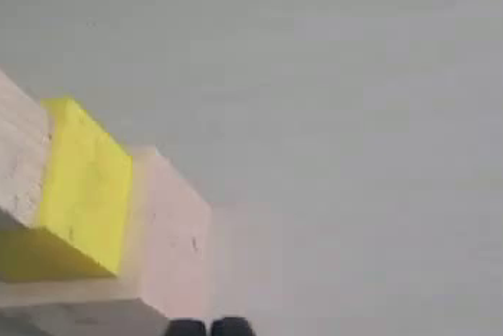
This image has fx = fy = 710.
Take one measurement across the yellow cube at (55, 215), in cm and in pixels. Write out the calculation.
Actual size ≈ 8.3 cm
Opposite edges: (2, 278), (116, 143)
Apparent size = √((116 - 2)² + (278 - 143)²) = 177 px
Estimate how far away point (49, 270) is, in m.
0.321
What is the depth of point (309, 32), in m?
0.443
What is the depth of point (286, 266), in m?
0.380
